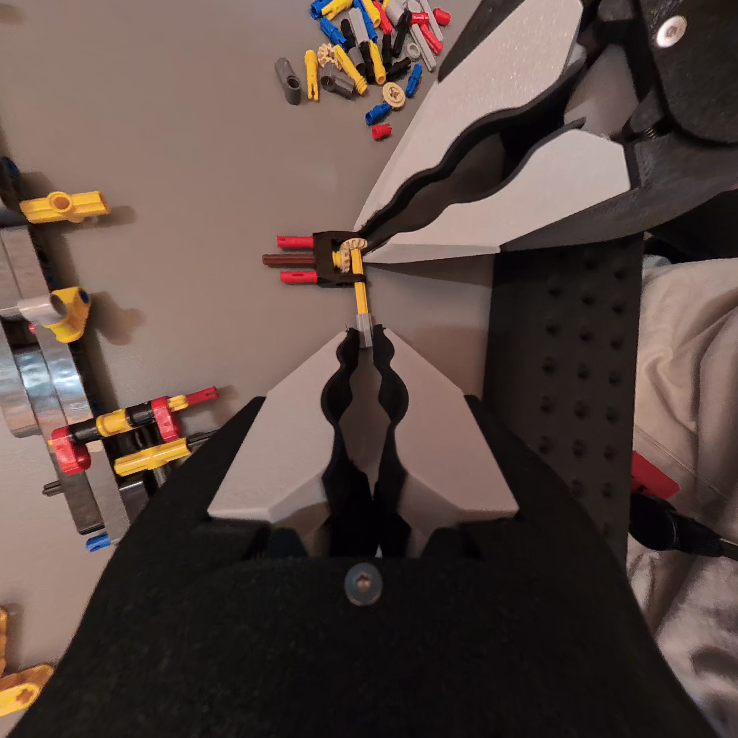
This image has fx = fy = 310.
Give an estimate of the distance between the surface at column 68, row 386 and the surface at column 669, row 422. About 33.5 centimeters.
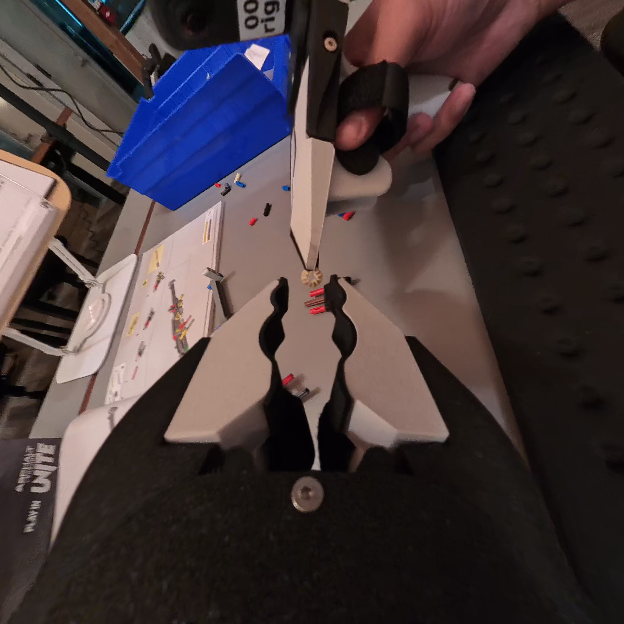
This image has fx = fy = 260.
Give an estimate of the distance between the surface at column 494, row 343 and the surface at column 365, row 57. About 18.0 centimeters.
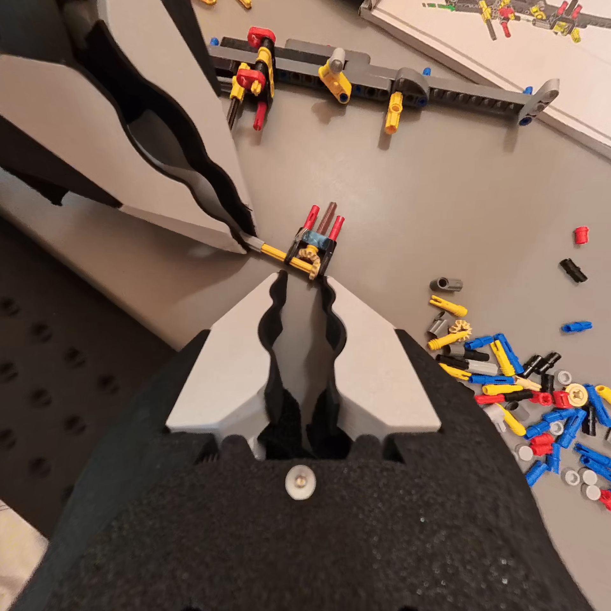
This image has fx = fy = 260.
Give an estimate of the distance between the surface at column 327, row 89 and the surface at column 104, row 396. About 21.9 centimeters.
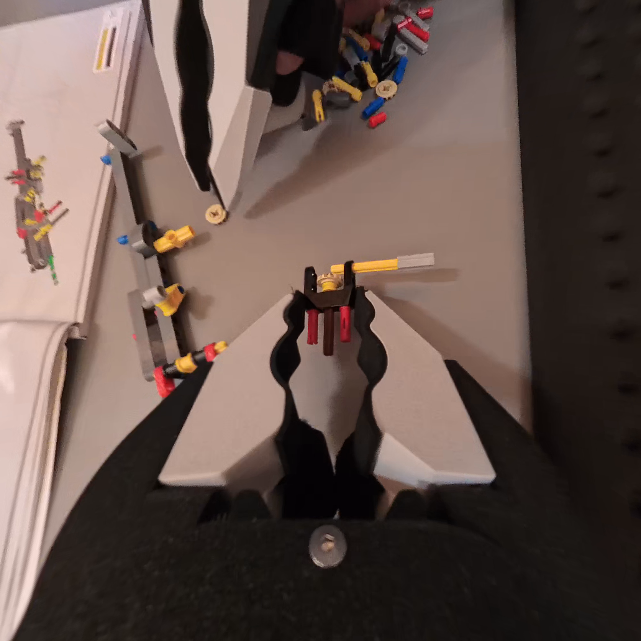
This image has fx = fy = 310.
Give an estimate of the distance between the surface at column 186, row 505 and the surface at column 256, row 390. About 3.1 centimeters.
